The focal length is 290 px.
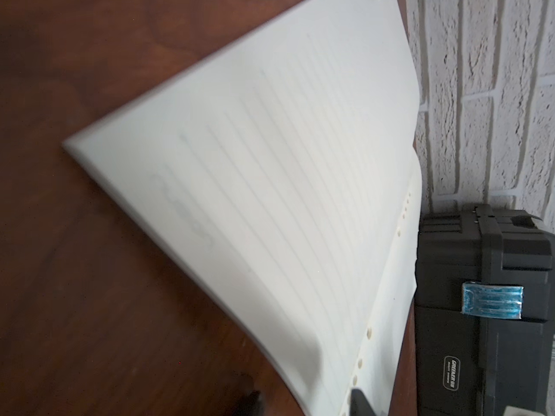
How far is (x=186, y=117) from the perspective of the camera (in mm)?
69

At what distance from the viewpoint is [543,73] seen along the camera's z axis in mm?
373

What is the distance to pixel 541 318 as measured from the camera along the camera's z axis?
335mm

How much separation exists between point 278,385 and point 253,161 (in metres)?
0.079

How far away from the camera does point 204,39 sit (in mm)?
78

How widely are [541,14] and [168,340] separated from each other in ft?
1.691

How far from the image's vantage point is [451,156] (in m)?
0.481

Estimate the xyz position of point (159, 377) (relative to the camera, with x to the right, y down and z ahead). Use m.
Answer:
(-0.027, 0.037, 0.067)

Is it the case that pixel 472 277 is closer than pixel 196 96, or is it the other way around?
pixel 196 96

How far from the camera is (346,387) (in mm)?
140

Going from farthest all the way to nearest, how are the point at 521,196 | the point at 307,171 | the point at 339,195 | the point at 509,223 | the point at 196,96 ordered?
the point at 521,196
the point at 509,223
the point at 339,195
the point at 307,171
the point at 196,96

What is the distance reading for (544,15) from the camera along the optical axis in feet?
1.132

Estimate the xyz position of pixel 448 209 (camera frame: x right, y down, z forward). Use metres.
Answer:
(0.335, 0.004, 0.536)

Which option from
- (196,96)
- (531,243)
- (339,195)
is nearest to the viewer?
(196,96)

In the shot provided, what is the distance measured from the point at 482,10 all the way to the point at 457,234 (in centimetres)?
27.6

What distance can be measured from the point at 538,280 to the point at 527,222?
129mm

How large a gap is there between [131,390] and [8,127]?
0.050 m

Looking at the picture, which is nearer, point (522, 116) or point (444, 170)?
point (522, 116)

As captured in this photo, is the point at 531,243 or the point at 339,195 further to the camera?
the point at 531,243

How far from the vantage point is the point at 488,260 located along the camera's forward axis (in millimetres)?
345

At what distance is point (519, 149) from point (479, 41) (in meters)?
0.172

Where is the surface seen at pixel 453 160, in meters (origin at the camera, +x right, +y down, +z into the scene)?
(0.308, -0.077, 0.482)

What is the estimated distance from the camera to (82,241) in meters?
0.057
